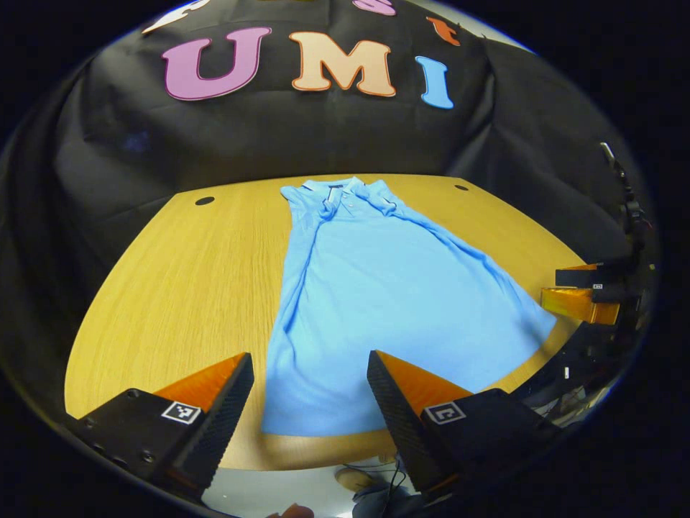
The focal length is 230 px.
Q1. Need the farther of the surface at (261, 270) and the surface at (424, 158) from the camera.
A1. The surface at (424, 158) is further.

Q2. Estimate the distance from the camera to the surface at (223, 258).
A2. That's 30.8 cm.

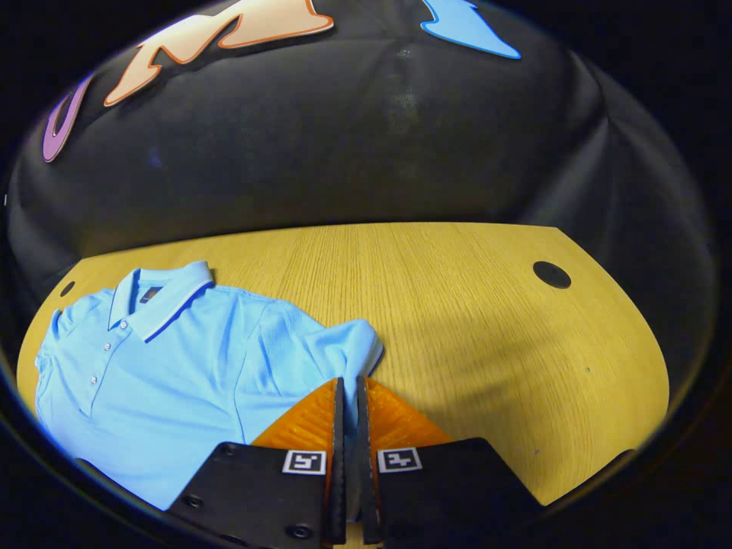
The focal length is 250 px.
Q3. Need the farther of the surface at (407, 400) and the surface at (436, 204) from the camera.
A3. The surface at (436, 204) is further.

Q4. Estimate the distance from the camera to the surface at (221, 155).
A4. That's 23.8 cm.

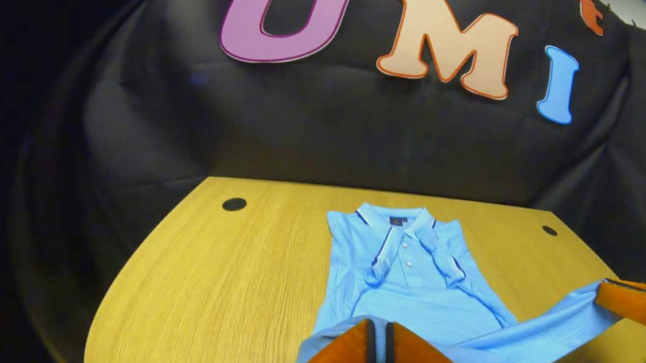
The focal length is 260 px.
Q5. Need the farther of the surface at (550, 276) and the surface at (463, 135) from the camera.
A5. The surface at (463, 135) is further.

Q6. Estimate the distance from the camera to the surface at (557, 59).
A6. That's 37.0 cm.

